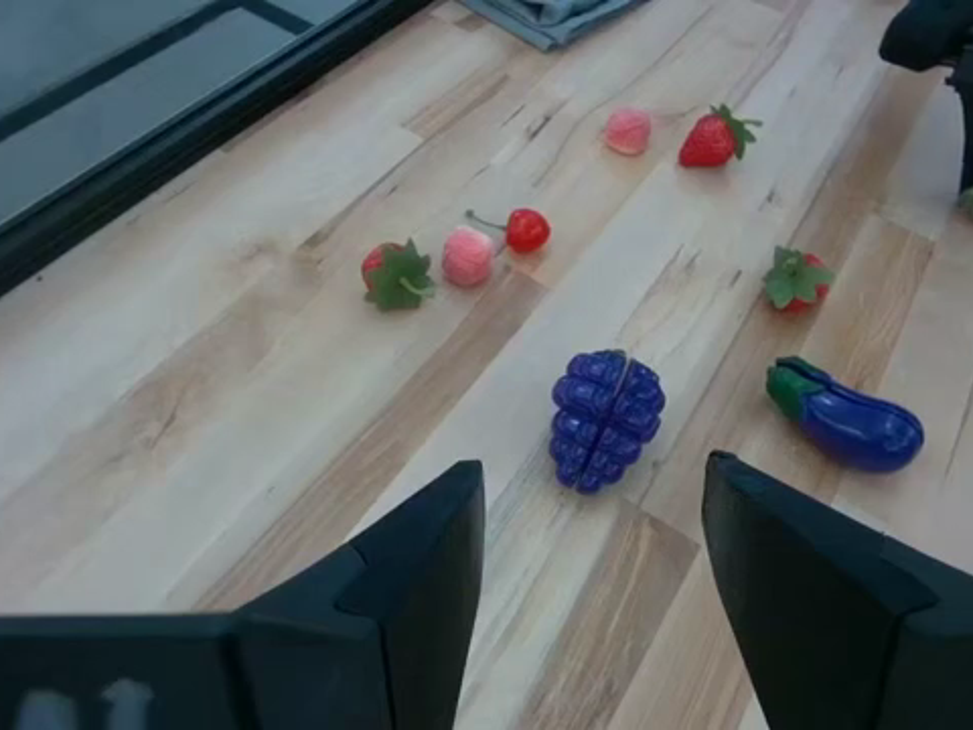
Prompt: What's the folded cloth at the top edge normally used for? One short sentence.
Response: It's normally used for wiping or drying things.

Prompt: For a 8cm opening, is the eggplant at (848, 414) narrow enough?
Response: Yes

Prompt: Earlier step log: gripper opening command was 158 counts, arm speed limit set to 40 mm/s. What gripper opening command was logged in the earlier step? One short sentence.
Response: The logged gripper opening command was 158 counts.

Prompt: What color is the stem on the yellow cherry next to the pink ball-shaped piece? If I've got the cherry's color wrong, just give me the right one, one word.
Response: Red

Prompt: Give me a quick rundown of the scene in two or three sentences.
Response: Several toy-looking fruits and vegetables are spread out on a light wood-plank surface, with the dark gripper fingers reaching in from the bottom. A folded cloth lies at the top edge, and a dark-framed panel fills the upper left corner. Part of another black object shows at the upper right.

